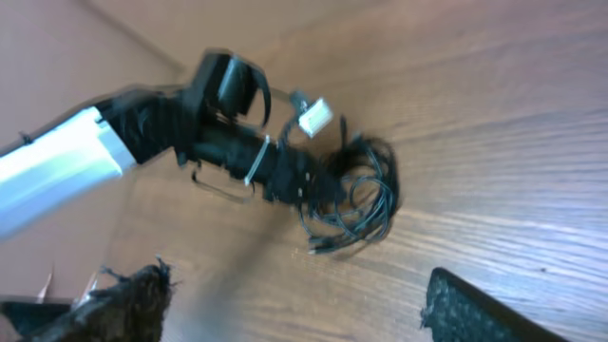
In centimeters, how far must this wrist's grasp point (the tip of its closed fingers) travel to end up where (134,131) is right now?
25.5

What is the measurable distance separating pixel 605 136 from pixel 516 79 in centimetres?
10.5

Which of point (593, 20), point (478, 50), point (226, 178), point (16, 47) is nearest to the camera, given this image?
point (593, 20)

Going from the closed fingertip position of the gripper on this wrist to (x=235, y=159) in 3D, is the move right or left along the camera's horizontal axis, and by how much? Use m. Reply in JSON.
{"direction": "left", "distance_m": 0.074}

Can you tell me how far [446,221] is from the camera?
346 millimetres

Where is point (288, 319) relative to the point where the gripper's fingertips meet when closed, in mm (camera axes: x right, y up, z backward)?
(-18, -176, -336)

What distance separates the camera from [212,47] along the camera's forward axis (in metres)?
0.844

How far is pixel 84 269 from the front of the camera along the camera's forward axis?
0.857 m

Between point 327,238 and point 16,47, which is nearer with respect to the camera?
point 327,238

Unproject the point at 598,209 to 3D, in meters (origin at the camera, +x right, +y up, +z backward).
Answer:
(0.263, -0.035, -0.271)

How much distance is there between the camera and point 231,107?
13.42 inches

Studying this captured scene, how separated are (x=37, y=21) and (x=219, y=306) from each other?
825 mm

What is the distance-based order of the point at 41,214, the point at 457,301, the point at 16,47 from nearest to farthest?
1. the point at 457,301
2. the point at 41,214
3. the point at 16,47

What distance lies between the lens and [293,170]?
35.9cm

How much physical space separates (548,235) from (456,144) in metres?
0.132

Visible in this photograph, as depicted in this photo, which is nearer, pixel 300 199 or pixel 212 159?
pixel 212 159

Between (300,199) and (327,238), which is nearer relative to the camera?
(300,199)

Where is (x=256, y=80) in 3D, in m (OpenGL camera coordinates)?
(-0.051, 0.101, -0.347)

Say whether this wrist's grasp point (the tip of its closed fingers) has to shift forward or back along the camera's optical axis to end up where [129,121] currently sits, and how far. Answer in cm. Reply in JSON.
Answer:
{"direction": "forward", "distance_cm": 18.5}

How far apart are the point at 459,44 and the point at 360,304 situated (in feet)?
1.199

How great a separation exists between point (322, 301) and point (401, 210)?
6.27 inches

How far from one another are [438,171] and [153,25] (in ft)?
2.684

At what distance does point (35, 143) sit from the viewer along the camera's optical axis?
265 mm

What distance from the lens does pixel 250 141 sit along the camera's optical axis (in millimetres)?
351

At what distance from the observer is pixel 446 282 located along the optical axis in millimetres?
80

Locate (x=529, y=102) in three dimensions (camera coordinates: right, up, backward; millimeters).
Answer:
(250, 74, -335)

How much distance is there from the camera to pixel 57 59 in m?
0.791
